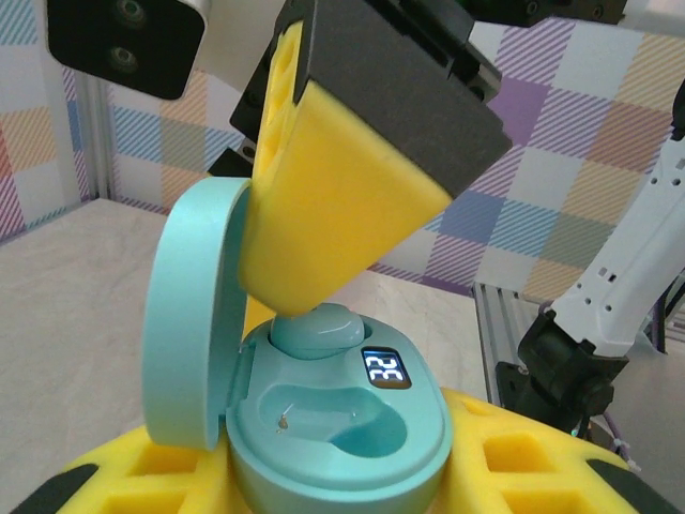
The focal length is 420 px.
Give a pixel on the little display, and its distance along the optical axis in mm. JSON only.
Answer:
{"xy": [385, 369], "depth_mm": 78}

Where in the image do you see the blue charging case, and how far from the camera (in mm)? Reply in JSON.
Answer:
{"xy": [353, 427], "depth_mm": 70}

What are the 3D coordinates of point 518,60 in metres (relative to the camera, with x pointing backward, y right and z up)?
(-0.591, 0.258, 0.281)

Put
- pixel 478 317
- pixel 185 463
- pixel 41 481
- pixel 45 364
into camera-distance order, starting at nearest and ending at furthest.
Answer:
1. pixel 185 463
2. pixel 41 481
3. pixel 45 364
4. pixel 478 317

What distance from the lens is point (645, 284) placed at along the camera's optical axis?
353 mm

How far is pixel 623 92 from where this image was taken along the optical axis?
0.583 m

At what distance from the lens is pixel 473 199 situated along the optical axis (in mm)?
695

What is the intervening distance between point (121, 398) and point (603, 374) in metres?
0.468

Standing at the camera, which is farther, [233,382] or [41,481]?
[41,481]

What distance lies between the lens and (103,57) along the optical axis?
13.0cm

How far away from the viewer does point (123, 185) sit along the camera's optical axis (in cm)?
82.5

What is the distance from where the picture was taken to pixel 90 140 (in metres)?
0.758

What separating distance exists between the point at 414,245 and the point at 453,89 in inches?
26.55

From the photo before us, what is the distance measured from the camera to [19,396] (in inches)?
15.93

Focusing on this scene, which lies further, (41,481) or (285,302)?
(41,481)

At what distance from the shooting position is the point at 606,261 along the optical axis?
1.239ft

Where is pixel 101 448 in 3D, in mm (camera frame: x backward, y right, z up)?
(-64, -36, -29)

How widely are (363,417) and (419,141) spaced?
5.0 cm

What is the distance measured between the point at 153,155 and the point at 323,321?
80.5 cm
